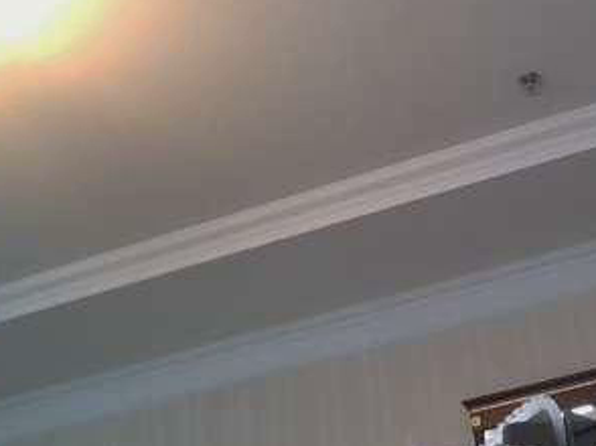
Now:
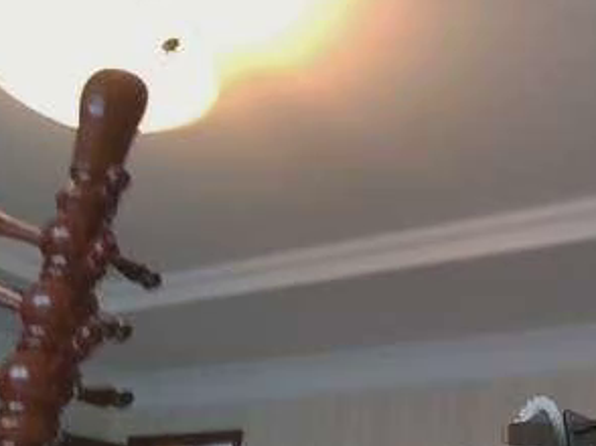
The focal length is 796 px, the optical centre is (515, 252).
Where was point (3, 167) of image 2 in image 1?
out of view
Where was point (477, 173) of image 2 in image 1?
[278, 151]
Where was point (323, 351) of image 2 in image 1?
[139, 361]
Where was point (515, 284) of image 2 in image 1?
[336, 260]
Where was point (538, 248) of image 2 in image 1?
[353, 220]
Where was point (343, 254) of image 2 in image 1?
[145, 254]
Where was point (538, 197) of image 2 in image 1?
[346, 169]
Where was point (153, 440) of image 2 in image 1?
out of view
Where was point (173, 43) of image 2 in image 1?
out of view
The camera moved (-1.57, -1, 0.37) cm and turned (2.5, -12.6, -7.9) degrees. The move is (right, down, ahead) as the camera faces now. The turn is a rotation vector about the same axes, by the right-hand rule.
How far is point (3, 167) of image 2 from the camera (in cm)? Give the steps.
In image 1: out of view, so can't triangulate
Estimated depth ≈ 313.2 cm
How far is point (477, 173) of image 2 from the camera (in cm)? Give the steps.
In image 1: (278, 151)
Lens distortion: small
Corrected for the turn = (278, 151) rotated by (-2.5, 12.6, 7.9) degrees = (473, 171)
Disparity in x = 473 - 477 = -4 px, too small to triangulate
Estimated depth ≈ 298.8 cm
